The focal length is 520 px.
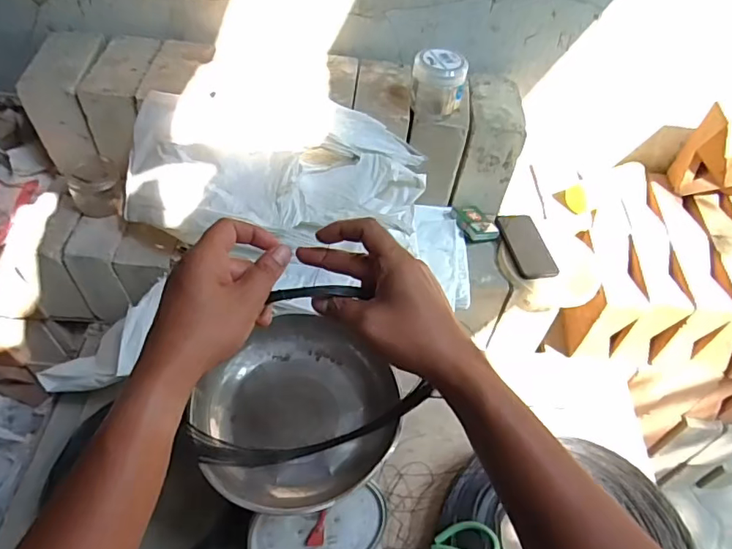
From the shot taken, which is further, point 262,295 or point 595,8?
point 595,8

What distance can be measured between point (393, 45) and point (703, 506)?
156.0 centimetres

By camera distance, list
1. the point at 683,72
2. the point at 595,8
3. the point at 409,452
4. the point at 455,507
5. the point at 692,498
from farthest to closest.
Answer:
1. the point at 692,498
2. the point at 683,72
3. the point at 595,8
4. the point at 409,452
5. the point at 455,507

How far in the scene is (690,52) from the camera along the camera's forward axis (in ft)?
3.721

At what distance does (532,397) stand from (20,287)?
1.052 m

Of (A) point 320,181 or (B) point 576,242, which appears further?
(B) point 576,242

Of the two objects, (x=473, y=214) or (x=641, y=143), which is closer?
(x=473, y=214)

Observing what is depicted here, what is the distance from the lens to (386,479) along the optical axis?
848mm

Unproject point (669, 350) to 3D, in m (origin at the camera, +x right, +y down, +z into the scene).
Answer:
(0.615, 0.154, 1.051)

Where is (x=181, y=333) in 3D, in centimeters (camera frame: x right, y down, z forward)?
(-12.9, 4.1, 36.3)

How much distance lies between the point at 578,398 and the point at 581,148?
0.584 meters

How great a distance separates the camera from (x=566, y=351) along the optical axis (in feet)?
3.625

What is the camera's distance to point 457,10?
101.1 centimetres

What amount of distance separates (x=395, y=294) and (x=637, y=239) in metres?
0.882

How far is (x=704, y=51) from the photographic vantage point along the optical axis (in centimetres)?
112.0

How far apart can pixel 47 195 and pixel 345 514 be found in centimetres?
82.3

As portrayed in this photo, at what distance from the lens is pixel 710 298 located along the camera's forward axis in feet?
3.213

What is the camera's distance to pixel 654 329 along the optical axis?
1002 millimetres

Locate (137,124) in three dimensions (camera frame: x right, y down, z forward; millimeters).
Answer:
(-391, -257, 890)

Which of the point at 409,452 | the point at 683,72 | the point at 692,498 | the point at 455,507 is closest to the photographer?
the point at 455,507

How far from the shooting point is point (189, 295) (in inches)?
14.58

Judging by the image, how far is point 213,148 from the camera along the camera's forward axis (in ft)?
2.842

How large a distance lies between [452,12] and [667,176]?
25.29 inches
